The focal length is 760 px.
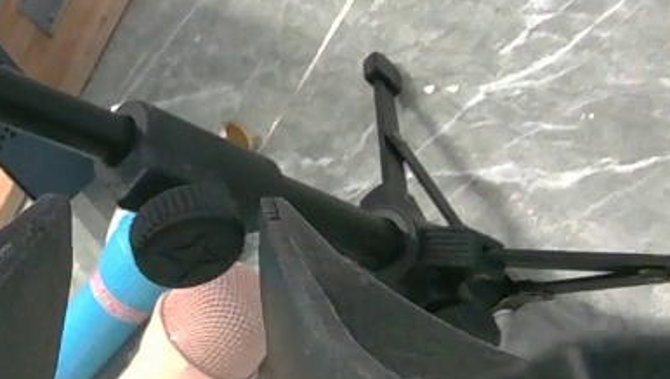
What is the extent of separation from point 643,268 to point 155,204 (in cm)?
14.2

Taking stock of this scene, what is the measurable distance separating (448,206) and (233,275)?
3.41 inches

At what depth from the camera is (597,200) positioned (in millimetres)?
254

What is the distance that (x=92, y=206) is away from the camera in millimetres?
449

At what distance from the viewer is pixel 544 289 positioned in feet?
0.831

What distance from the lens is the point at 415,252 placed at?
231 mm

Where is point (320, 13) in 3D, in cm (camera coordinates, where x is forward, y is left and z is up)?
(36.5, 0.8, 8.6)

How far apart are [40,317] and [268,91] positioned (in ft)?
0.892

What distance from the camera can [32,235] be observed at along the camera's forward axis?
0.370 feet

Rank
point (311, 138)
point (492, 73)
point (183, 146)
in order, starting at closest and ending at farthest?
point (183, 146), point (492, 73), point (311, 138)

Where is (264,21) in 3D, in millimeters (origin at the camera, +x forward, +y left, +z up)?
(391, 37, 88)

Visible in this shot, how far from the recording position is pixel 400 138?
0.302 m

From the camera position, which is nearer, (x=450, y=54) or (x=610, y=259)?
(x=610, y=259)

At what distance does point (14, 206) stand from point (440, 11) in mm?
342

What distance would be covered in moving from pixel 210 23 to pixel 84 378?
0.673ft

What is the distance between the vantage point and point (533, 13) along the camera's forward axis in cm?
28.8

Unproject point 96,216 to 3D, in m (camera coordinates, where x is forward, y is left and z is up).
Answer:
(0.441, 0.144, -0.017)

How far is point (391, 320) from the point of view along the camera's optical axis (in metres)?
0.091

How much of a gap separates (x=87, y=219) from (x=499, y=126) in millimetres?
270

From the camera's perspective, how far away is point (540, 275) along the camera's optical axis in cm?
25.8

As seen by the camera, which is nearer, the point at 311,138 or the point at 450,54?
the point at 450,54

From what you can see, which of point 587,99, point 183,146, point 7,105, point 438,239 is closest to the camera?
point 7,105

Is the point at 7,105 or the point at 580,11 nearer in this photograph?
the point at 7,105
